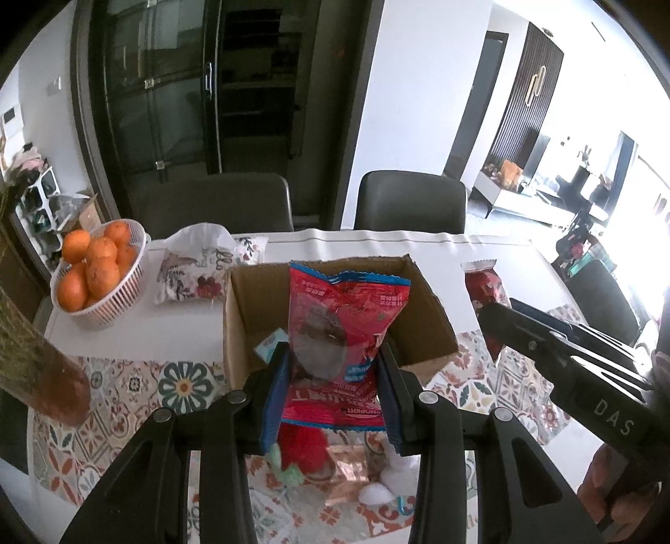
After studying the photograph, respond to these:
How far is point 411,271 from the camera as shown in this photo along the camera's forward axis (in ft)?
1.071

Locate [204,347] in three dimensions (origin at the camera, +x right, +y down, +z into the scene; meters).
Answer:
(-0.201, 0.099, 0.363)

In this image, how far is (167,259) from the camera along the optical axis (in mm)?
412

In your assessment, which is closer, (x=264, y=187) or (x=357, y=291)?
(x=357, y=291)

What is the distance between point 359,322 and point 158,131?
5.073ft

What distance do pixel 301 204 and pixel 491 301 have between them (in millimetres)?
1690

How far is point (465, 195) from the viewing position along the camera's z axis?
0.686 metres

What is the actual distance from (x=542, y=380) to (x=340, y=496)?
46.7 cm

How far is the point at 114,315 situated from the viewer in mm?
343

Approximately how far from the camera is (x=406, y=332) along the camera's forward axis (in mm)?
351

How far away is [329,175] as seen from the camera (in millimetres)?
1538

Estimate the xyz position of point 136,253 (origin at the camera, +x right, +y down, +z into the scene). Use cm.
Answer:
(-38.5, -6.2, 39.8)

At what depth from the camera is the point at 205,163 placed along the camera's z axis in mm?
1217

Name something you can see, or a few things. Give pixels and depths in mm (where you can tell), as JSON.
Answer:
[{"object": "open cardboard box", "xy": [240, 331]}, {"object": "red pompom", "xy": [301, 445], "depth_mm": 244}, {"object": "floral tissue pack", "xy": [197, 267], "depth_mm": 388}, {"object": "copper-coloured packet", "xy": [347, 469], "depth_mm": 248}]

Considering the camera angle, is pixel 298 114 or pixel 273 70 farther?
pixel 273 70

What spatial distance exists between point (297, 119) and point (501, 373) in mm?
1495

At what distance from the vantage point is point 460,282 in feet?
1.752

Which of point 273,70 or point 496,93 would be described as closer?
point 496,93
